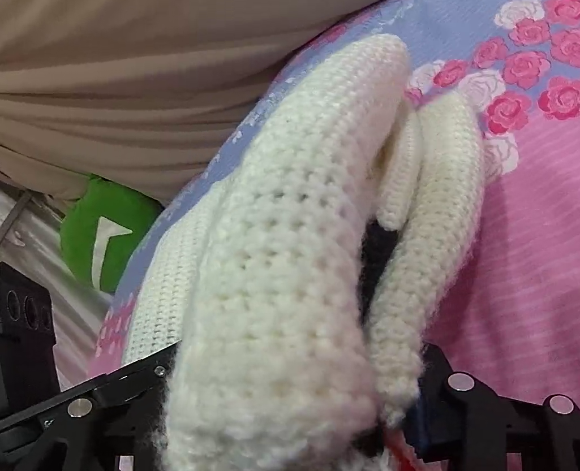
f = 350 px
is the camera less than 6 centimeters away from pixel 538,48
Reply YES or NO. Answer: NO.
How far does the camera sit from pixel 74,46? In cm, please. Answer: 45.5 centimeters.
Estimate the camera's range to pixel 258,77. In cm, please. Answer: Depth: 58.1 centimeters.
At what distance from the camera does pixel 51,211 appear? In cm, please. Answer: The camera is 94.9 centimeters from pixel 51,211.
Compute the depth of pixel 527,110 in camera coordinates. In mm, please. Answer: 149 millimeters from the camera.
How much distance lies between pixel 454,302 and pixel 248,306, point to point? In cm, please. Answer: Just about 11.0 centimeters.
